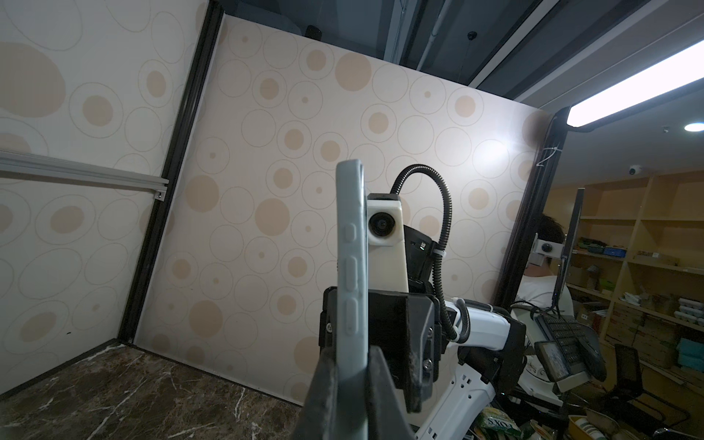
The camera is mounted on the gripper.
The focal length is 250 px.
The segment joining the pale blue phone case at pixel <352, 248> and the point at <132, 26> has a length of 76.7 cm.
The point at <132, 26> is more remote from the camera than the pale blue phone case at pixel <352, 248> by 44.8 cm.
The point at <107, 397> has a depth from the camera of 52.6 cm.
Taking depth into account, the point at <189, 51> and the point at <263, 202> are 44.3 cm apart.
